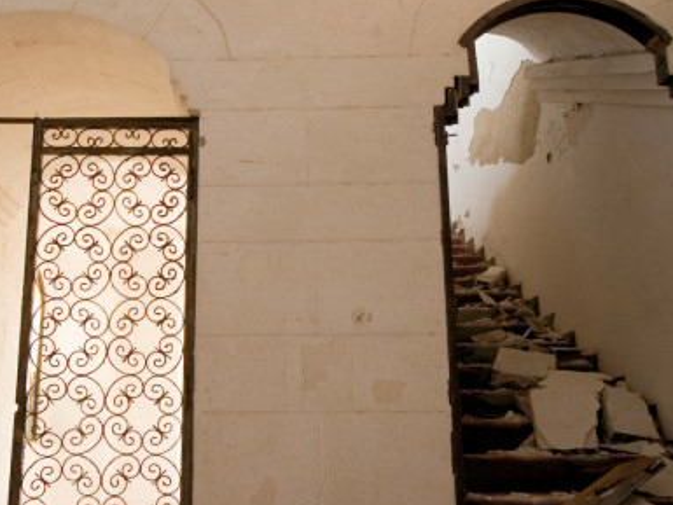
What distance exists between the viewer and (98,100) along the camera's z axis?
418cm

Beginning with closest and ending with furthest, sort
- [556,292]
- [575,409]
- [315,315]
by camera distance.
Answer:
[315,315] → [575,409] → [556,292]

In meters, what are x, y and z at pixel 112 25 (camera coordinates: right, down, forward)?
(-1.08, -1.08, 3.31)

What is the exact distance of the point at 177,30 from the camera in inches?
130

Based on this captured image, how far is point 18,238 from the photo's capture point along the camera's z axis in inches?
188

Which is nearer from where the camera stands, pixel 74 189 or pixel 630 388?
pixel 630 388

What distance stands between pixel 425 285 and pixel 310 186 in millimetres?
671

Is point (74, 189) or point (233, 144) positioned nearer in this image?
point (233, 144)

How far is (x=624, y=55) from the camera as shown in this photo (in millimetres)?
4230

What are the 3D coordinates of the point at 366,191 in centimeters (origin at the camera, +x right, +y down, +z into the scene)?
(12, -26, 312)

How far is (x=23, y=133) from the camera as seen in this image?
167 inches

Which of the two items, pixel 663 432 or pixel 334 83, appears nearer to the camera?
pixel 334 83

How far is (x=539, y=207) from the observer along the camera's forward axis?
589cm

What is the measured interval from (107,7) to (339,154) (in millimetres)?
1333

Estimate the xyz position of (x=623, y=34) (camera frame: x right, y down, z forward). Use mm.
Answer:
(1546, -1178, 4088)

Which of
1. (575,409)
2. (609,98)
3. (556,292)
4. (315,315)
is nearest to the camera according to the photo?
(315,315)

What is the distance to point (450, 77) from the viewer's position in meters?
3.33

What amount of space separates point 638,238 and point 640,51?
1.04 m

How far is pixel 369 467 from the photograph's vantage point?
277 centimetres

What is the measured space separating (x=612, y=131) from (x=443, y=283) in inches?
87.7

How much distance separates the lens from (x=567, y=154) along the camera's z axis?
17.6 feet

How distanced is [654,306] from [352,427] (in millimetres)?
2139

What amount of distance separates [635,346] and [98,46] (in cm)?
344
